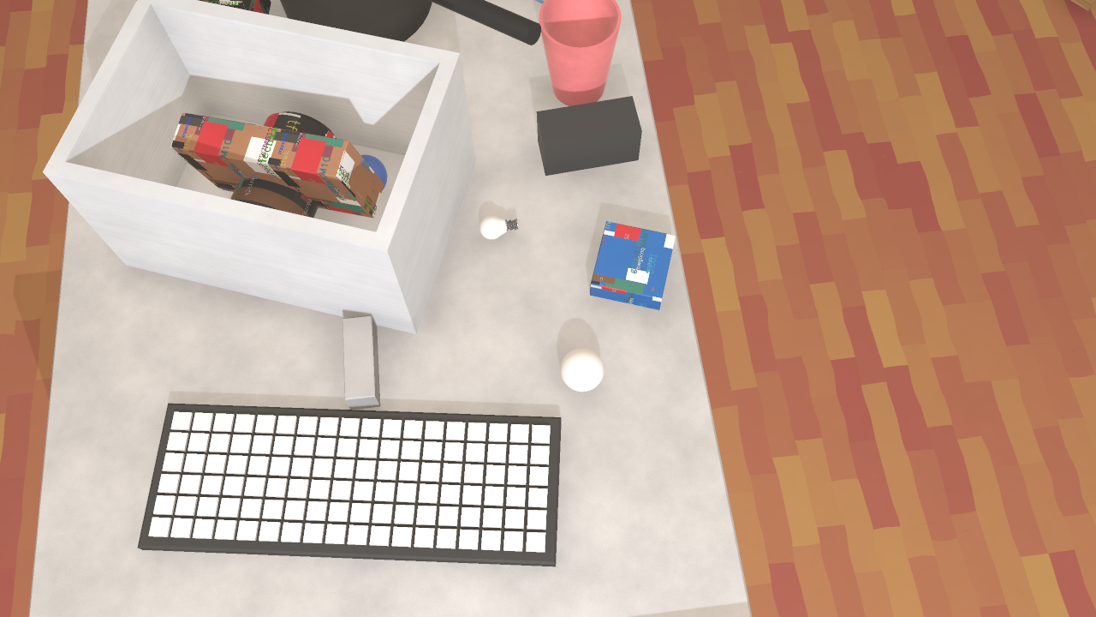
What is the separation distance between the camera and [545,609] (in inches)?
32.51

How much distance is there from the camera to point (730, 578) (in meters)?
0.834

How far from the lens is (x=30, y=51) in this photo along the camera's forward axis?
75.35 inches

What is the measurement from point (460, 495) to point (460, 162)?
0.317 m

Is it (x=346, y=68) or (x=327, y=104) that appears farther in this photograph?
(x=327, y=104)

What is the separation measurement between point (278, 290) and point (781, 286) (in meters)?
1.002

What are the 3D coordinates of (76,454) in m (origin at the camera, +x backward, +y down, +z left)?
(-0.887, 0.132, 0.426)

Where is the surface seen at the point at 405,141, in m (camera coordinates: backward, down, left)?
(-0.986, -0.167, 0.143)

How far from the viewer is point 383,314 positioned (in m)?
0.907

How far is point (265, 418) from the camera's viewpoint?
881 millimetres

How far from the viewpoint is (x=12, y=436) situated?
62.66 inches

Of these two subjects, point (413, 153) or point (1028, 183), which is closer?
point (413, 153)

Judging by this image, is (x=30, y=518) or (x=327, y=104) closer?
(x=327, y=104)

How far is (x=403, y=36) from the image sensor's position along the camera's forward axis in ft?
3.503

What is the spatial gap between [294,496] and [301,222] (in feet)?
0.792

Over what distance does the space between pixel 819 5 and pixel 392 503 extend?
1483mm

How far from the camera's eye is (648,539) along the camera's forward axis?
0.849 m
